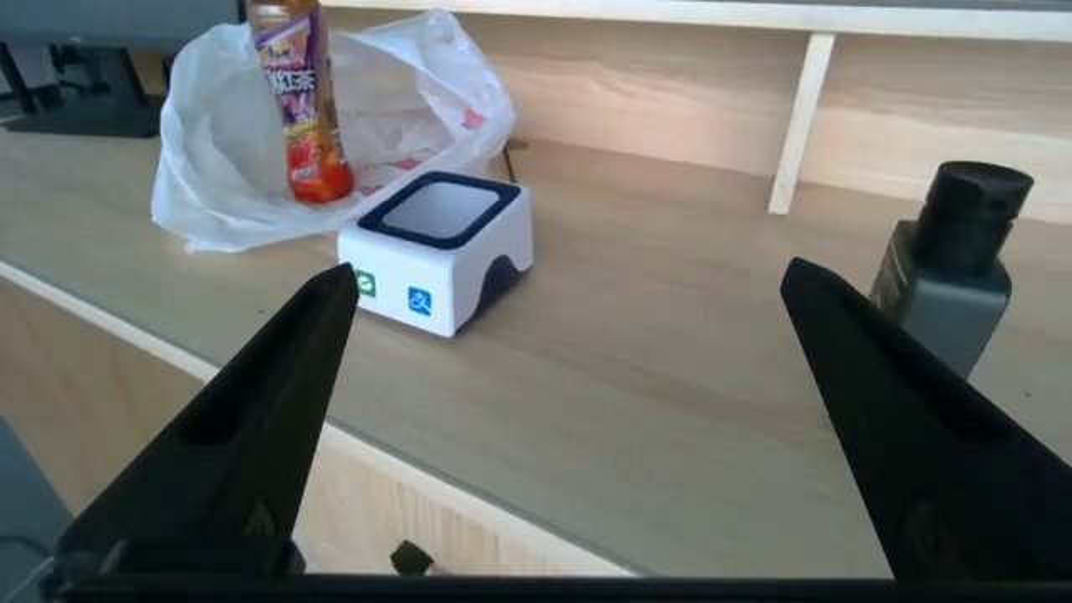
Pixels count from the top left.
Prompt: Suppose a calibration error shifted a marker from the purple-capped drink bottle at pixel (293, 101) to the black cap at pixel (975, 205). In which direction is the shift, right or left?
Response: right

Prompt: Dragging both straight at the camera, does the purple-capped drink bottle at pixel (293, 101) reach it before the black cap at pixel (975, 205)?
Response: no

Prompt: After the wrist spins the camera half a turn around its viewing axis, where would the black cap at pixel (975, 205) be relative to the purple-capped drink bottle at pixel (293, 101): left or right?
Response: left

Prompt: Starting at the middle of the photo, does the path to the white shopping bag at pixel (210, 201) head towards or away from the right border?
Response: away from

